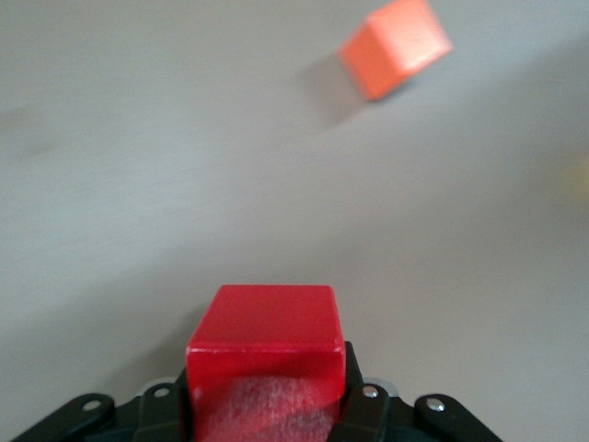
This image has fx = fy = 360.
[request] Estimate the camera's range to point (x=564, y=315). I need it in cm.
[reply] 36.1 centimetres.
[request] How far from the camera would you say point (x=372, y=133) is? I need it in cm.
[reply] 29.0 centimetres.
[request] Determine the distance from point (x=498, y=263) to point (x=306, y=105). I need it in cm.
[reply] 23.0 centimetres.
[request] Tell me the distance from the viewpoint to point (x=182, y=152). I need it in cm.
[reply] 23.4 centimetres.
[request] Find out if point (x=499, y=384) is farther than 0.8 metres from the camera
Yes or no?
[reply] No.
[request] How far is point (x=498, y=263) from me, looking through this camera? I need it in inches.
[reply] 13.1 inches.
